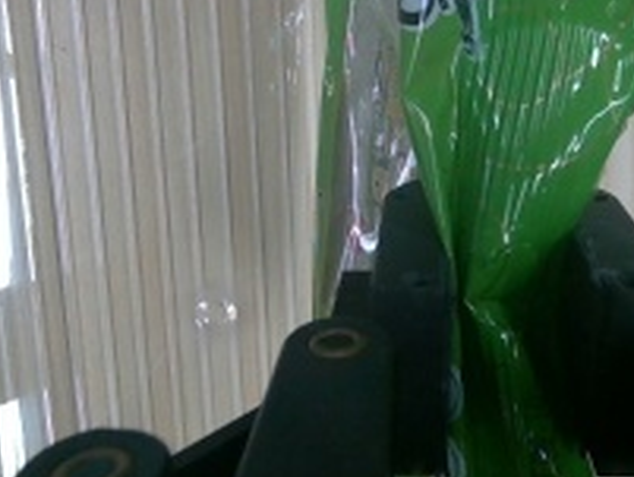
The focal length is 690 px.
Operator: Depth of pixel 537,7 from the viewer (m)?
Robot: 0.074m
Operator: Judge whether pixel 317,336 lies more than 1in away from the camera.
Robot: yes
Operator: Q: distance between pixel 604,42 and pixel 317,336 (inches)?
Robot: 1.8in
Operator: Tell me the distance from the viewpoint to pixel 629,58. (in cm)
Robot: 7.5cm
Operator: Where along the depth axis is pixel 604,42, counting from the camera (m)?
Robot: 0.075m
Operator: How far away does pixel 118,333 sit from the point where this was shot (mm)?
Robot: 249mm
